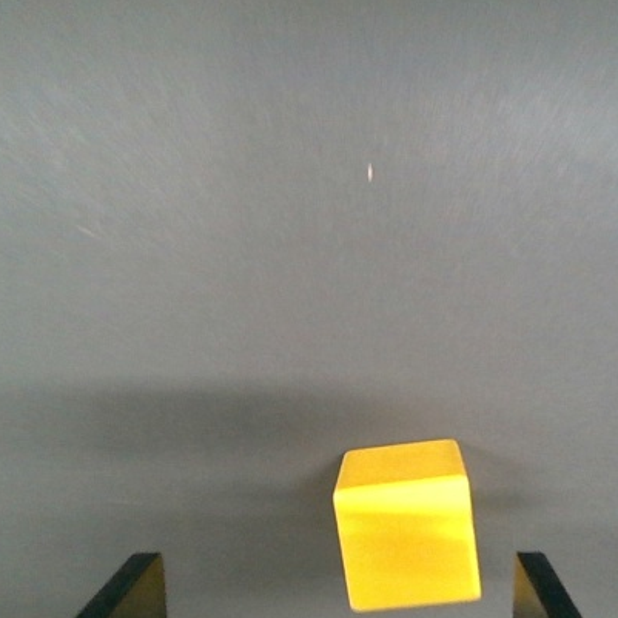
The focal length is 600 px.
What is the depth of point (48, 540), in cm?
28.3
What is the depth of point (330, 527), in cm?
27.6
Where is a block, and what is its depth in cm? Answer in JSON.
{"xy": [403, 524], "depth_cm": 21.1}
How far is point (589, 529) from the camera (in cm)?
27.1
